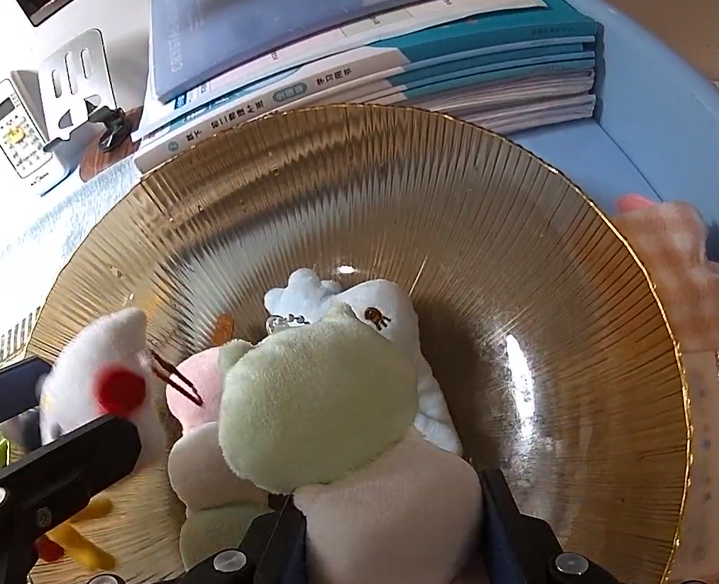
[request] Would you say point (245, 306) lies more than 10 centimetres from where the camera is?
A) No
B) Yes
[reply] B
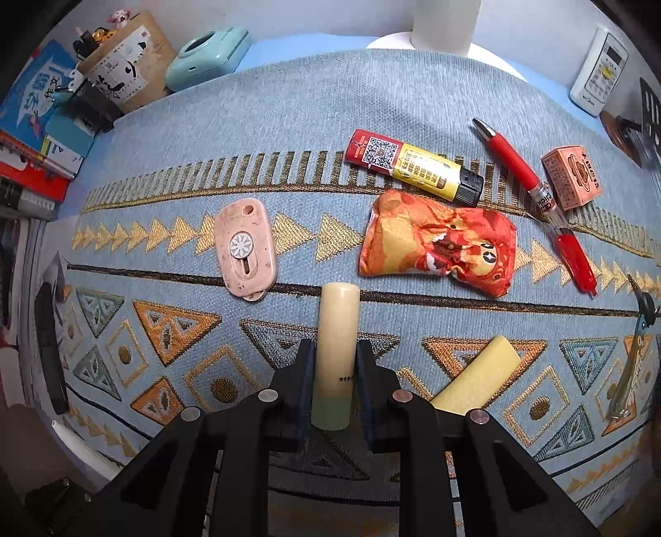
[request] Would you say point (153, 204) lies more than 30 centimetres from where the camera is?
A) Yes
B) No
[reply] B
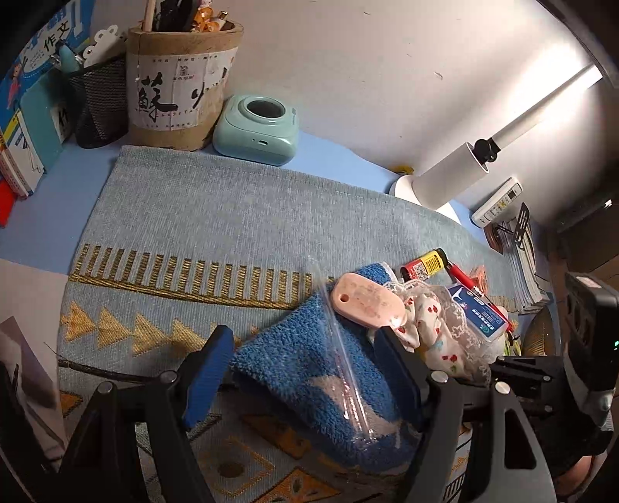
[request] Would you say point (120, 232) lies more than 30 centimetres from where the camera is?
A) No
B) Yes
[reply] A
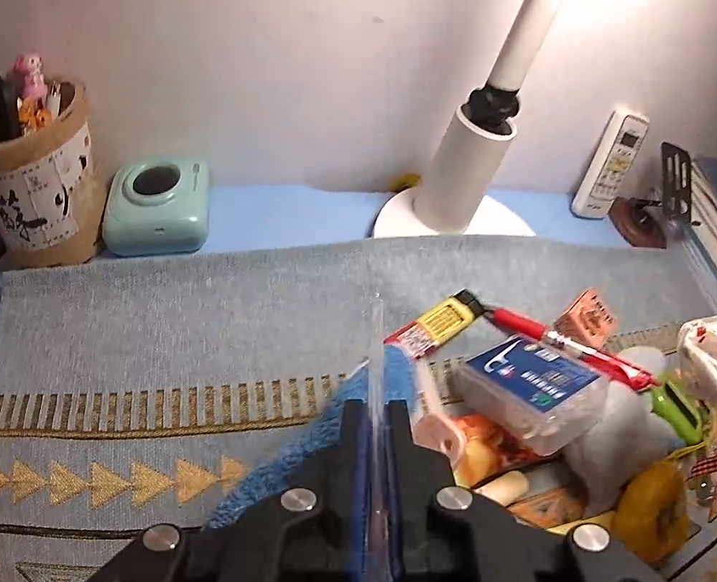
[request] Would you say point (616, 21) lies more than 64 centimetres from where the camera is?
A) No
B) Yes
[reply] A
